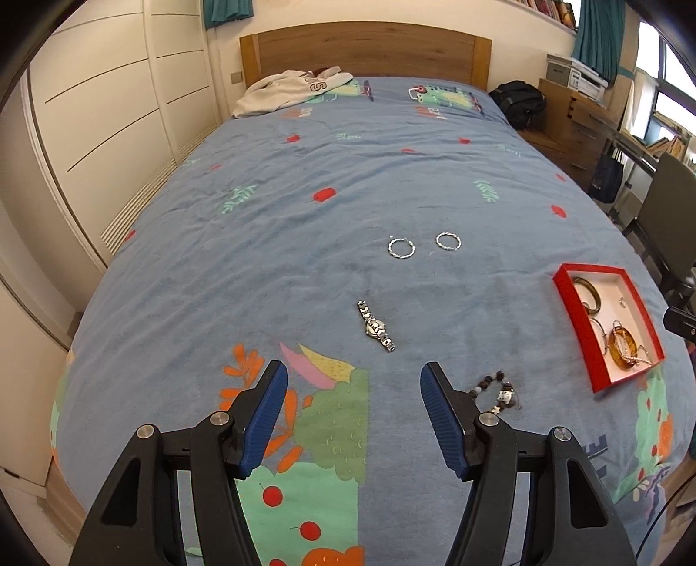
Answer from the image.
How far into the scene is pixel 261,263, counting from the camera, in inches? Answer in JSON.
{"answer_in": 14.9}

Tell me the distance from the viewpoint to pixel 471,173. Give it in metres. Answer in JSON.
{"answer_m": 0.558}

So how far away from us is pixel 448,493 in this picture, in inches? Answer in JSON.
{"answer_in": 7.8}

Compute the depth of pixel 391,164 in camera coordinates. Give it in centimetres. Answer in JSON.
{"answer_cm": 56.1}

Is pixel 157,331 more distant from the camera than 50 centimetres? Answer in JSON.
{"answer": false}

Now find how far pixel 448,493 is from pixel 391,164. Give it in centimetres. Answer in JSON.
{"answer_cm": 61.5}

